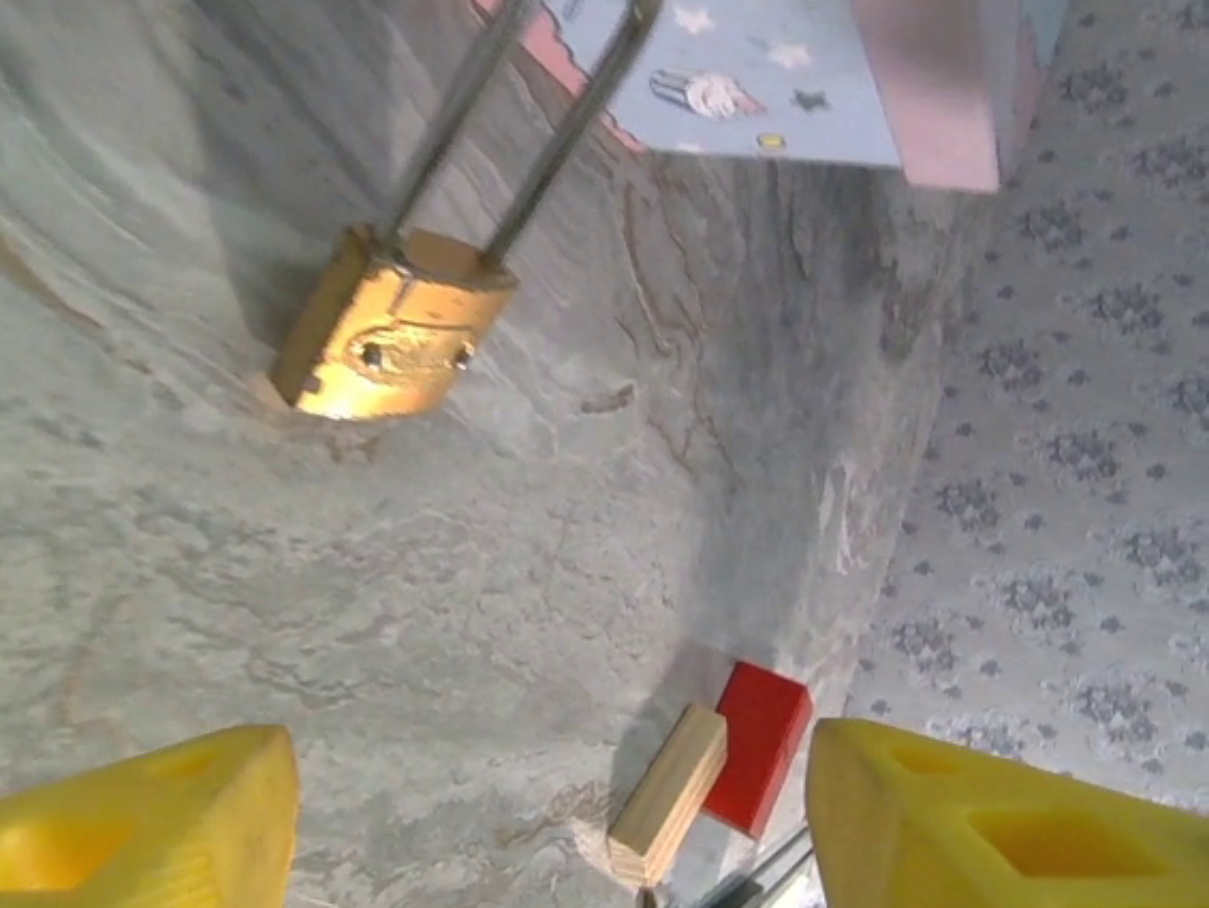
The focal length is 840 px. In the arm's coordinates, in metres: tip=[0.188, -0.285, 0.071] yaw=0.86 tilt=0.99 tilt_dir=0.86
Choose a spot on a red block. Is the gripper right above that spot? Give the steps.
Red block: pixel (765, 708)
Where the gripper would land: (219, 599)
Offset right in the picture ≈ 0.209 m
Offset up in the picture ≈ -0.167 m
Picture right, in the arm's axes = (cos(yaw), sin(yaw)) = (cos(0.86), sin(0.86)) = (0.652, 0.758)
Picture up, in the arm's axes = (-sin(yaw), cos(yaw)) = (-0.758, 0.652)
Move = offset right × picture right + offset up × picture up = 0.209 × (0.652, 0.758) + (-0.167) × (-0.758, 0.652) = (0.263, 0.050) m
Target = tip + move = (0.188, -0.285) + (0.263, 0.050) = (0.451, -0.235) m
Length of the move = √(0.263² + 0.050²) = 0.268 m
Lined up (within 0.02 m)? 0.268 ≥ 0.02, so no
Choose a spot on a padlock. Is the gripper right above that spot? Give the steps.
Padlock: pixel (400, 312)
Where the gripper would land: (219, 599)
Offset right in the picture ≈ 0.022 m
Offset up in the picture ≈ 0.040 m
Picture right, in the arm's axes = (cos(yaw), sin(yaw)) = (cos(0.86), sin(0.86)) = (0.652, 0.758)
Picture up, in the arm's axes = (-sin(yaw), cos(yaw)) = (-0.758, 0.652)
Move = offset right × picture right + offset up × picture up = 0.022 × (0.652, 0.758) + 0.040 × (-0.758, 0.652) = (-0.016, 0.043) m
Target = tip + move = (0.188, -0.285) + (-0.016, 0.043) = (0.172, -0.242) m
Length of the move = √((-0.016)² + 0.043²) = 0.046 m
Lined up (within 0.02 m)? 0.046 ≥ 0.02, so no
